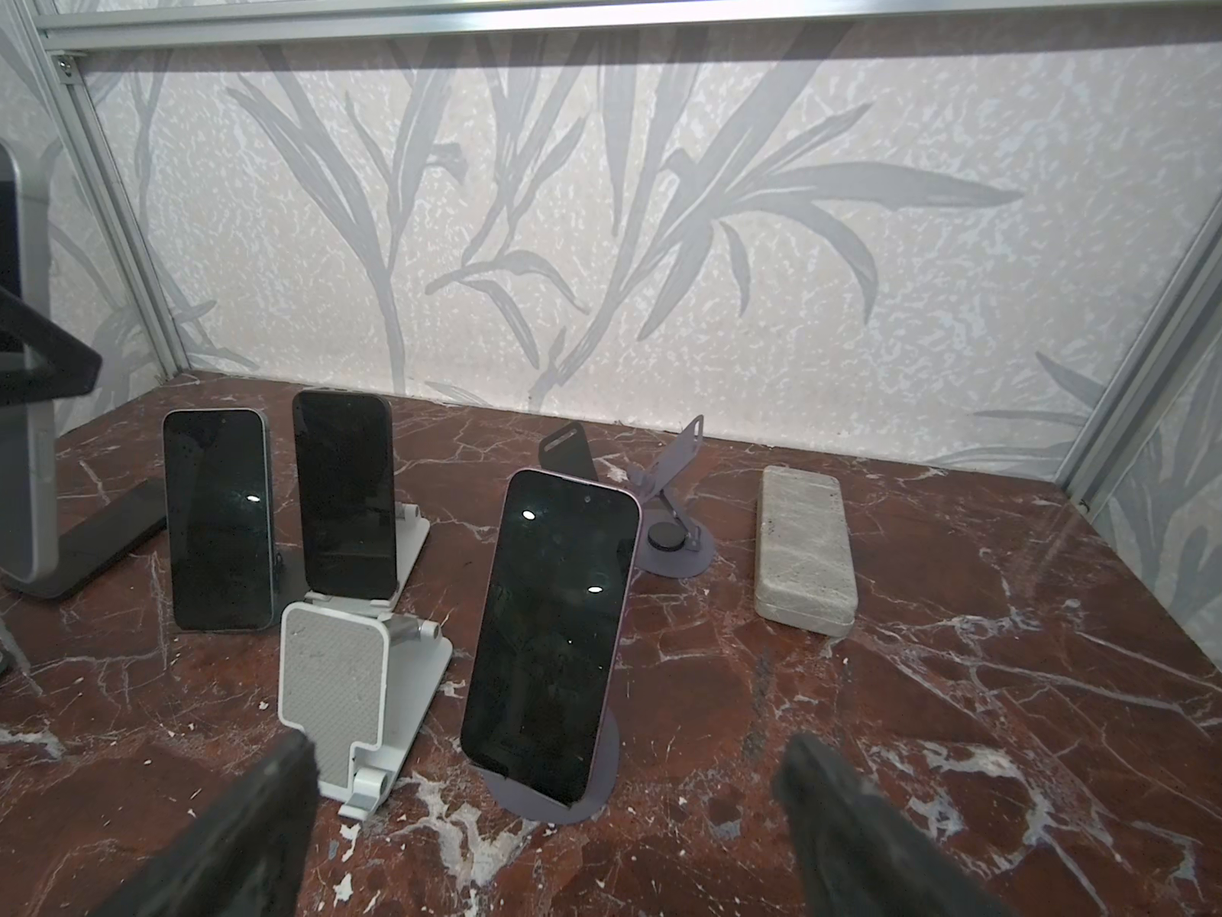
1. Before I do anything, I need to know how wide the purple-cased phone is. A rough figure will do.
~70 millimeters.
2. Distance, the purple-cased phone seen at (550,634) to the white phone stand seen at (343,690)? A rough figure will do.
~118 millimeters.
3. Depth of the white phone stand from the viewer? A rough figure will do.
~277 millimeters.
